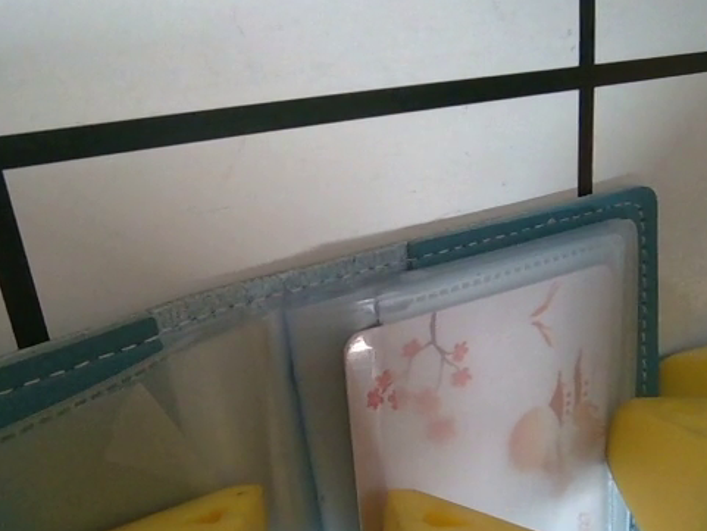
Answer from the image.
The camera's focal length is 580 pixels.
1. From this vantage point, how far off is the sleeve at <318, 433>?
about 90mm
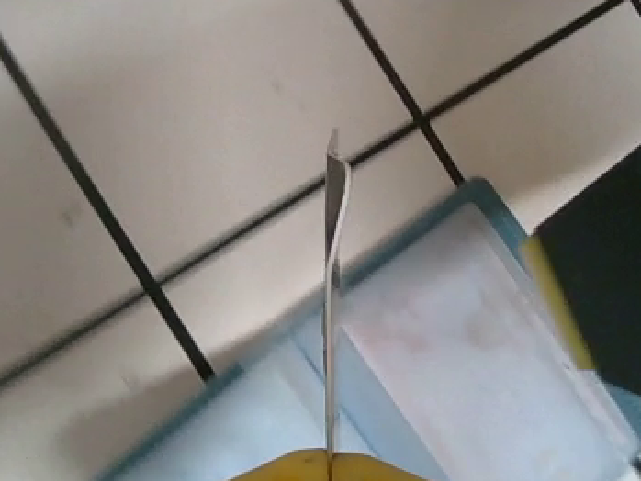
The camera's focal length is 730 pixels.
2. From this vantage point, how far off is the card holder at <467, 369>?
about 221mm
